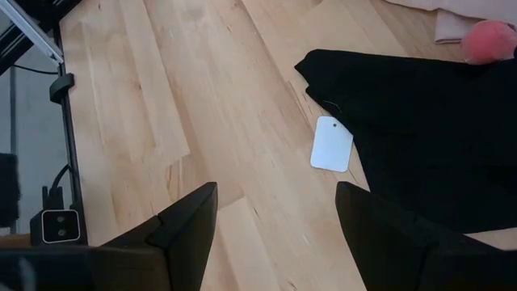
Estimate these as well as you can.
### Before the grasp: does the small white tag at 334,137 fit within a 6.6 centimetres grip aperture? Yes or no?
Yes

### The small white tag at 334,137, length end to end? A rough figure will do. Tell me briefly.
close to 5 centimetres

### Give me the range from the camera to the black cloth at 426,110. A rough figure will do. Tell me briefly.
About 23 centimetres from the camera.

